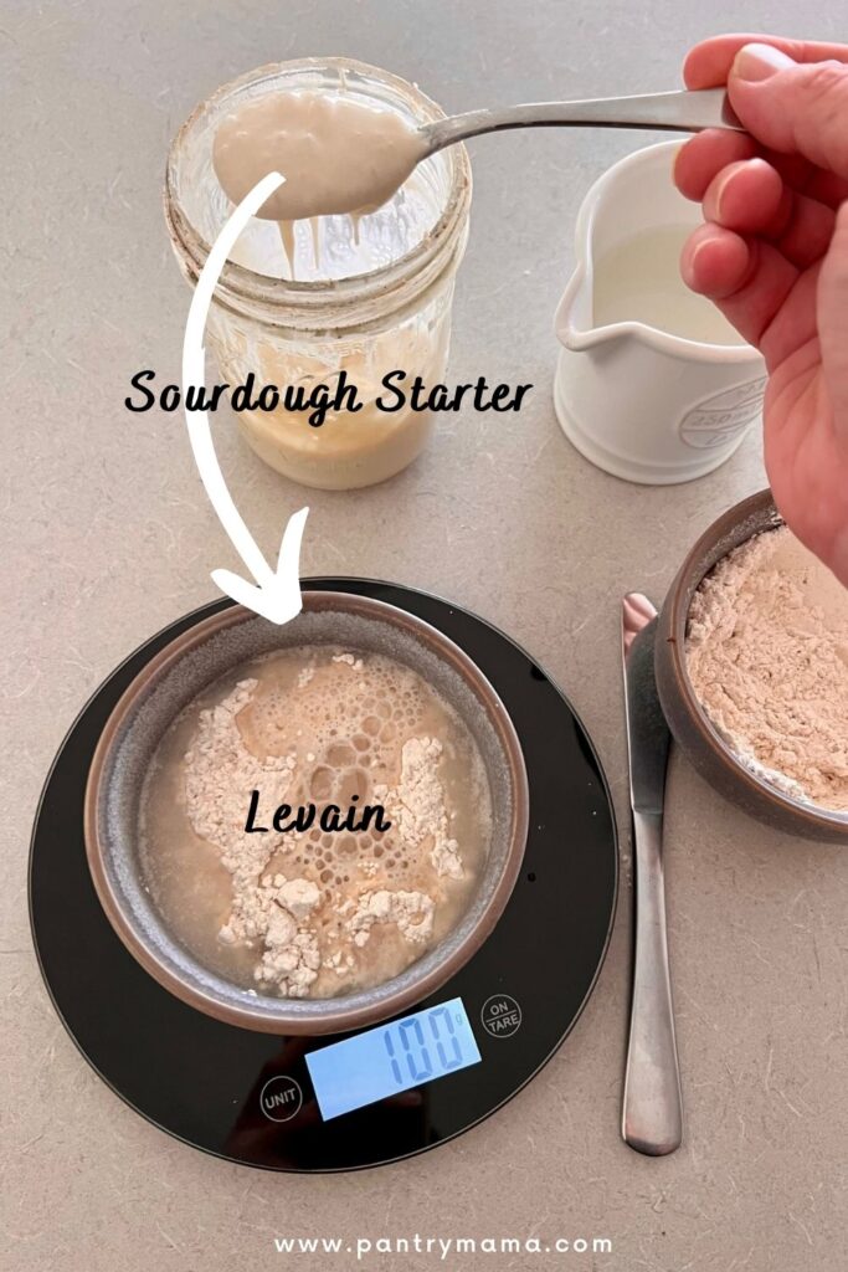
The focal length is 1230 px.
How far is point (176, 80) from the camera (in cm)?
53.8
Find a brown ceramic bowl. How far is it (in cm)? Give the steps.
Location: (184, 687)
Edges: (101, 901), (497, 698)
Span in the image = sqrt((497 - 101)^2 + (901 - 698)^2) = 445 px
True span ≈ 13.7 cm
Distance from the camera = focal length * true span / span in the image = 1230 * 13.7 / 445 = 37.9 cm
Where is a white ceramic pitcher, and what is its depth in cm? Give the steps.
Location: (641, 363)
Edges: (613, 167), (669, 482)
Span in the image = sqrt((669 - 613)^2 + (482 - 167)^2) = 320 px
True span ≈ 11.3 cm
Distance from the camera = focal length * true span / span in the image = 1230 * 11.3 / 320 = 43.4 cm
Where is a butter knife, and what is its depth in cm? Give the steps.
Location: (648, 890)
Edges: (637, 591), (656, 1153)
Span in the image = sqrt((656 - 637)^2 + (1153 - 591)^2) = 562 px
True span ≈ 18.6 cm
Distance from the camera = focal length * true span / span in the image = 1230 * 18.6 / 562 = 40.7 cm
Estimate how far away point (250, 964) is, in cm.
38.6
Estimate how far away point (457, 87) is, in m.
0.539
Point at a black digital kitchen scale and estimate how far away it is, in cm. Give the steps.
Location: (385, 1057)
Edges: (86, 1052), (615, 863)
Span in the image = sqrt((615 - 86)^2 + (1052 - 863)^2) = 562 px
True span ≈ 18.1 cm
Distance from the camera = focal length * true span / span in the image = 1230 * 18.1 / 562 = 39.6 cm
